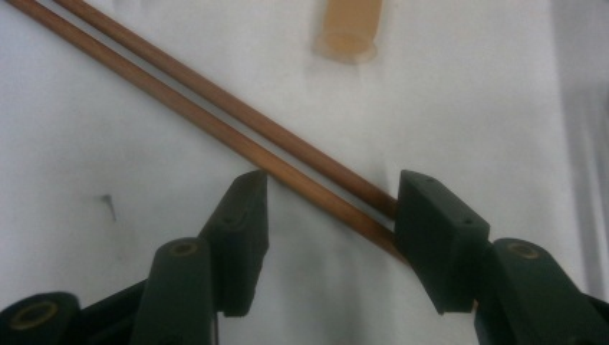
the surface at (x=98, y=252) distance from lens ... 0.10 metres.
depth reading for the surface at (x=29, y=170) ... 0.10 metres.
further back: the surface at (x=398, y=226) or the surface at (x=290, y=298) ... The surface at (x=290, y=298).
